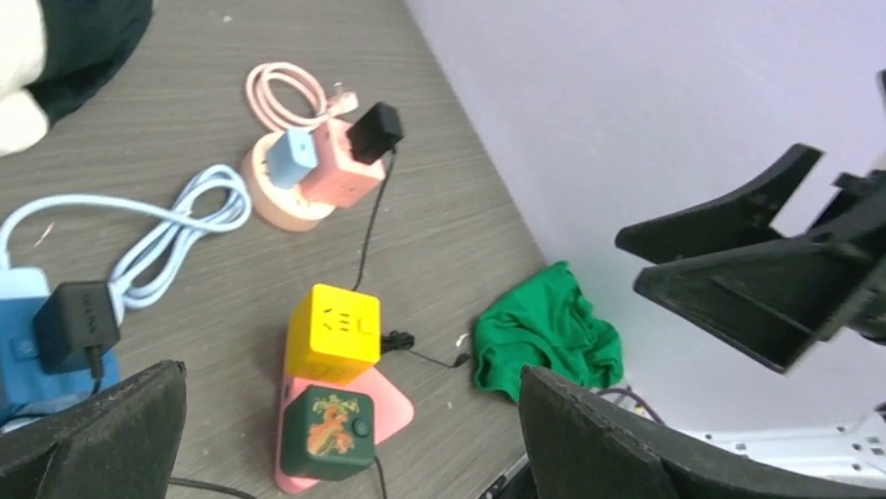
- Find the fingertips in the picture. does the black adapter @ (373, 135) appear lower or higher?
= Higher.
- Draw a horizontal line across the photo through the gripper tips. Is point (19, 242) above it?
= Yes.
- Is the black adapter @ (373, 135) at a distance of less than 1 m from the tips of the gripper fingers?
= Yes.
